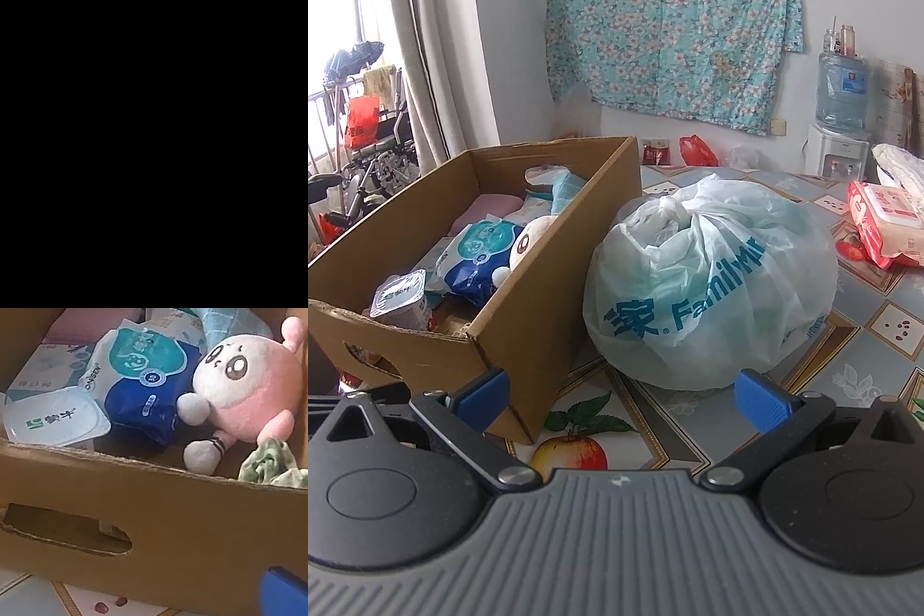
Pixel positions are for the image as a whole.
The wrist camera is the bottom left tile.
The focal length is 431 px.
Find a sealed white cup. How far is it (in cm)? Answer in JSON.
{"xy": [55, 424], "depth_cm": 27.2}
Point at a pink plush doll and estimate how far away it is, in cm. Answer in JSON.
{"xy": [250, 390], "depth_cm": 29.8}
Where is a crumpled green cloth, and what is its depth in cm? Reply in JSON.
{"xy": [276, 466], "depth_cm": 23.7}
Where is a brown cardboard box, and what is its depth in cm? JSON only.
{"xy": [193, 538], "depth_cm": 20.0}
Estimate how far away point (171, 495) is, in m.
0.183
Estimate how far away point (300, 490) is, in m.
0.165
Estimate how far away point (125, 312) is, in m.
0.477
